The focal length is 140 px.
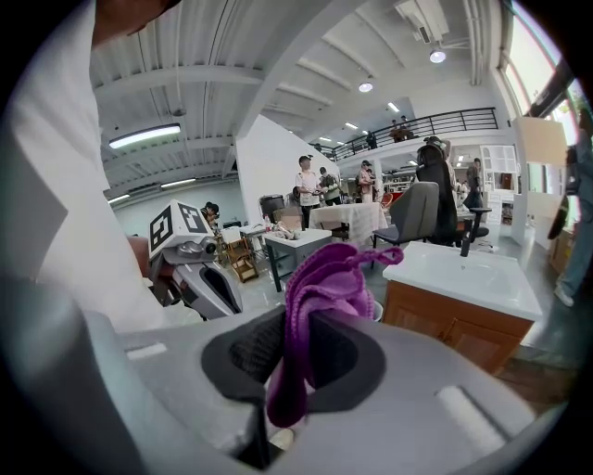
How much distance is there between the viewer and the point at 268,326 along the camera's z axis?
0.259ft

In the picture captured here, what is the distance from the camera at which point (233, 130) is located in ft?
7.93

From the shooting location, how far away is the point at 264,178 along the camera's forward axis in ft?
10.10

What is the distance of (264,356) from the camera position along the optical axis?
0.242ft

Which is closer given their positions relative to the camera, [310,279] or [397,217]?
[310,279]

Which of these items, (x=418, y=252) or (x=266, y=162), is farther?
(x=266, y=162)

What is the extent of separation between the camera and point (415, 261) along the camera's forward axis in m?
0.54

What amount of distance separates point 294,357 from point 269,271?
2.40 meters

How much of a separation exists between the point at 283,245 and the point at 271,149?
293.9 centimetres

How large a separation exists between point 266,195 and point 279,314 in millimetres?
3315

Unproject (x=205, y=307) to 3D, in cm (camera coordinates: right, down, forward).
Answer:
(-11.1, 8.8, 14.2)

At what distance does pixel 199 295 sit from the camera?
143 mm

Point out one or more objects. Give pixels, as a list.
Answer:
- white ceiling (277,56)
- strip light (143,137)
- railed mezzanine (435,121)

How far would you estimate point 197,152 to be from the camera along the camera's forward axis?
9.612 ft

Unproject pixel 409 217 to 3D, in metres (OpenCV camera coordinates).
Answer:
(0.785, -0.121, 0.818)

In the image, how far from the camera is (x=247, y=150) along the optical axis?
2681 millimetres

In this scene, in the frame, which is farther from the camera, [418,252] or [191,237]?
[418,252]

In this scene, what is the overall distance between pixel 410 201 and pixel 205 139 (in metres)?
3.72
